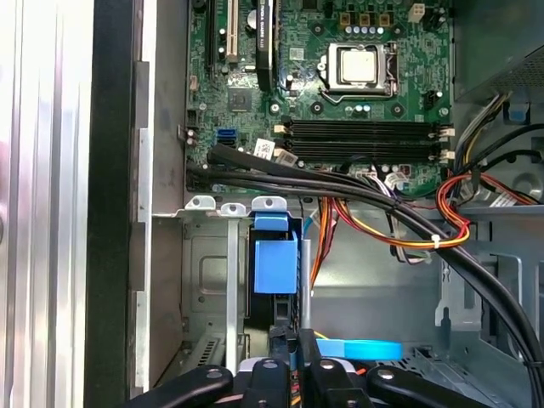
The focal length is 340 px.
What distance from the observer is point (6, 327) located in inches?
12.51

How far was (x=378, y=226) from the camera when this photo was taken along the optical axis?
0.326 metres

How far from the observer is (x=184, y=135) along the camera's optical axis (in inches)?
11.81

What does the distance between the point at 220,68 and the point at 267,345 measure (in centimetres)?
24.7

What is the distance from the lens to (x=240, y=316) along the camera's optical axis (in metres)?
0.171

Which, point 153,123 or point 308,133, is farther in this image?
point 308,133

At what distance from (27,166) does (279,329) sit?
0.999 ft

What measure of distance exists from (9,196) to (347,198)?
0.318 meters

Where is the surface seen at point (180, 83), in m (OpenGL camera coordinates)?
(-0.080, 0.108, -0.291)

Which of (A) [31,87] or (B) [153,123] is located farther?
(A) [31,87]

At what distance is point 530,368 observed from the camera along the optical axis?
0.190 m

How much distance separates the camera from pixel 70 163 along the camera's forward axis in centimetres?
32.3

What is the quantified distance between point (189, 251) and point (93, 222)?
0.175 meters

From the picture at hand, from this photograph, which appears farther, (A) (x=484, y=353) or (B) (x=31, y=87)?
(B) (x=31, y=87)

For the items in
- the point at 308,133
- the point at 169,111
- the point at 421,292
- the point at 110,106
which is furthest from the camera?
the point at 421,292

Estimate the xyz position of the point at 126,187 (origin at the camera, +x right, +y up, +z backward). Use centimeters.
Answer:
(-6.5, 0.9, -15.0)

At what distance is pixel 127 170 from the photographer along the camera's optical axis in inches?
5.89

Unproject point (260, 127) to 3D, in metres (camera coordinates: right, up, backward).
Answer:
(-0.011, 0.074, -0.310)

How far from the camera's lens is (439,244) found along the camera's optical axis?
0.224 metres

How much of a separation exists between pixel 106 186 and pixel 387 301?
0.272 m

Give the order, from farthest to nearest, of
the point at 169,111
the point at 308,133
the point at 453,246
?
the point at 308,133 > the point at 169,111 > the point at 453,246

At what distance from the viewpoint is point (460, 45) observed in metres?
0.312

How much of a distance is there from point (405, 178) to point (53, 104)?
34.0 cm
